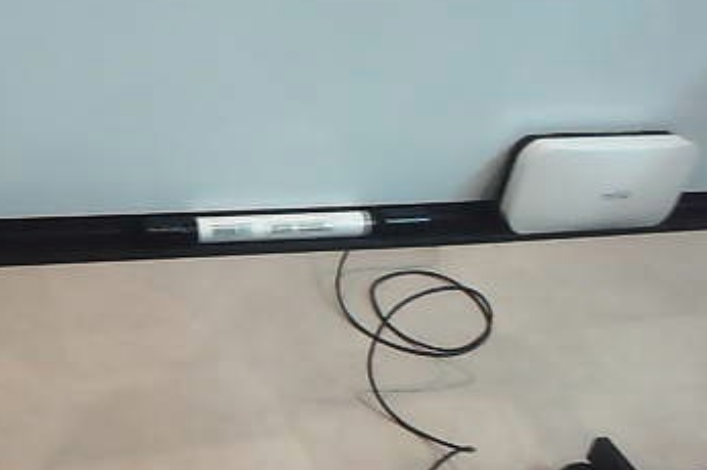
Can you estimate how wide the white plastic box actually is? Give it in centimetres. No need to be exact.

6 centimetres

